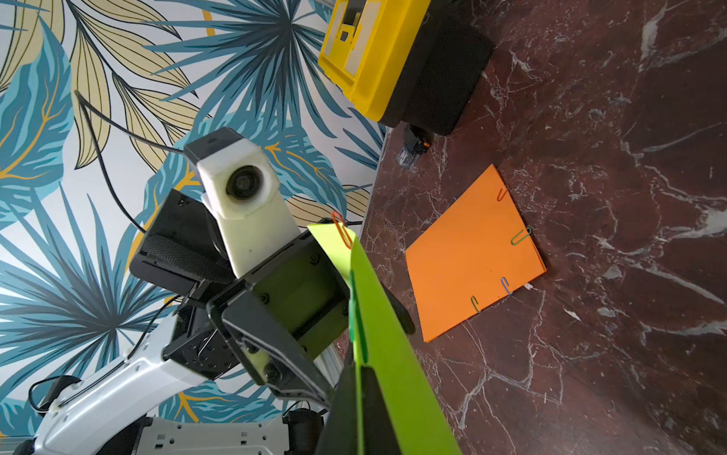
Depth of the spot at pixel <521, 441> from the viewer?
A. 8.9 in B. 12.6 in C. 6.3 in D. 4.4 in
B
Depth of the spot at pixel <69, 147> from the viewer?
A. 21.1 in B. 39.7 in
A
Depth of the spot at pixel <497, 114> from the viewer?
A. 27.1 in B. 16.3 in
B
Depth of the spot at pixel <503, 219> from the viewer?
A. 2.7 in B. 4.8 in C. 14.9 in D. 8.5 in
C
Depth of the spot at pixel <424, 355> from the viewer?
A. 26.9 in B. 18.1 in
B
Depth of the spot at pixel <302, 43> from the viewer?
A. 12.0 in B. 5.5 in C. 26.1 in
C
